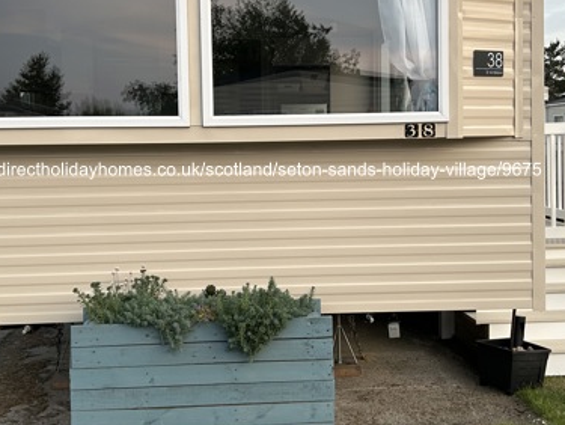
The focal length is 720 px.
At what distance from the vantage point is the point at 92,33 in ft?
11.8

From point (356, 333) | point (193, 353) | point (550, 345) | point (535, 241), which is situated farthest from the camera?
point (356, 333)

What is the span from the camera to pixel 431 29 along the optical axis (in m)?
3.74

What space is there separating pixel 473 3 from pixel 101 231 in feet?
7.63

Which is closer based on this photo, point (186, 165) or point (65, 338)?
point (186, 165)

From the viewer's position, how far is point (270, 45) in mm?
3713

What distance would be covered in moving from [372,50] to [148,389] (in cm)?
205

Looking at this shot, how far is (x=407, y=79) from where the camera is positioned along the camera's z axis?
3777 mm

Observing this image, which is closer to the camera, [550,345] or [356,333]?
[550,345]

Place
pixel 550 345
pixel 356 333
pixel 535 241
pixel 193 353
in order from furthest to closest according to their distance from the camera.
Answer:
pixel 356 333 → pixel 550 345 → pixel 535 241 → pixel 193 353

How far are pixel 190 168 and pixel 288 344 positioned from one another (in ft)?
3.45

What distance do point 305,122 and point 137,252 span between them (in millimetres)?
1116

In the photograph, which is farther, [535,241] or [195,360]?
[535,241]

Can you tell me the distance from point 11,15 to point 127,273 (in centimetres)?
144

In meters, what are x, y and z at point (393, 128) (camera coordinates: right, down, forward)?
(0.58, -0.43, 3.70)

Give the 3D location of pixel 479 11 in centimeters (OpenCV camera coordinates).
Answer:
(106, -109, 383)

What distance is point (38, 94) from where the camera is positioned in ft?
11.7

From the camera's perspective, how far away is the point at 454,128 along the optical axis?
3.73m

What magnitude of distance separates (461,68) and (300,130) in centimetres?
90

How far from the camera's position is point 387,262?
393 cm

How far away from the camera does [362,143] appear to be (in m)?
3.82

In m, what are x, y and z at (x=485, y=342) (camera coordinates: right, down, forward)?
(1.31, 0.83, 4.70)

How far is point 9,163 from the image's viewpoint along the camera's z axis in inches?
144
